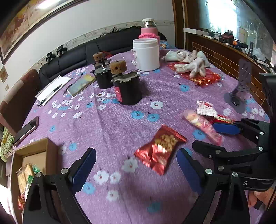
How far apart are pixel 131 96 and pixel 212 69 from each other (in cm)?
34.6

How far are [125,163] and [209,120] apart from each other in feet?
0.544

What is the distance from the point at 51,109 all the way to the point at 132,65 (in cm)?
34.0

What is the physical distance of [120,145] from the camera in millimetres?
175

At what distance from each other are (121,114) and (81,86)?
0.224 metres

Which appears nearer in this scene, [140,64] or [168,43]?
[140,64]

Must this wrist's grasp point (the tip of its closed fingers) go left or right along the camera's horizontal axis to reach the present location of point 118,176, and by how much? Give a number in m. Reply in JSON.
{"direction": "left", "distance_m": 0.027}

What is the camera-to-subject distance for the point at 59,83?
0.402 m

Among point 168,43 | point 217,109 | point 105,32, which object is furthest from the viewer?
point 168,43

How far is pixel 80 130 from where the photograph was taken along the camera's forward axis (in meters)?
0.207

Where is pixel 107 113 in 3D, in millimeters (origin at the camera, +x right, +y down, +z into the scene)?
(-63, -12, 224)

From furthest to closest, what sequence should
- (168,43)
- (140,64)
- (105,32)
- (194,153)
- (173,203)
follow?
(168,43) → (105,32) → (140,64) → (194,153) → (173,203)

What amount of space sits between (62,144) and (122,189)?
0.539 ft

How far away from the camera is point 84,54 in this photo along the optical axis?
39.47 inches

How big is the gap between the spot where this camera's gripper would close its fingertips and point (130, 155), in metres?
0.041

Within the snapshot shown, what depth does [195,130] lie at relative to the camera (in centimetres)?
17.2

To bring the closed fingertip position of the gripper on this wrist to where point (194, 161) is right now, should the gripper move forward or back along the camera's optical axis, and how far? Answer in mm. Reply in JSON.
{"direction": "back", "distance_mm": 50}

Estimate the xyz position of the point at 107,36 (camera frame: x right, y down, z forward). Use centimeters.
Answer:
(-36.9, -104.5, 100.3)

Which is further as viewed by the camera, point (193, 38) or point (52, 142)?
point (193, 38)

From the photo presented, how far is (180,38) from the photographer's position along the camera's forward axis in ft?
3.503

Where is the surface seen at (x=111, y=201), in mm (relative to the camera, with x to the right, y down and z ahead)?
(-36, 121, 116)

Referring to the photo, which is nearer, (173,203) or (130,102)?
(173,203)

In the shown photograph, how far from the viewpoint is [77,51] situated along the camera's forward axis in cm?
96.3

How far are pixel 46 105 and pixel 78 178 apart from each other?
1.370 feet

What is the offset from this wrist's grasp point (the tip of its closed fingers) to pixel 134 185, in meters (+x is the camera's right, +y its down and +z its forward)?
(-0.002, 0.062, 0.001)

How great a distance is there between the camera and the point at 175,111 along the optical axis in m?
0.207

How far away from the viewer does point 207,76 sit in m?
0.257
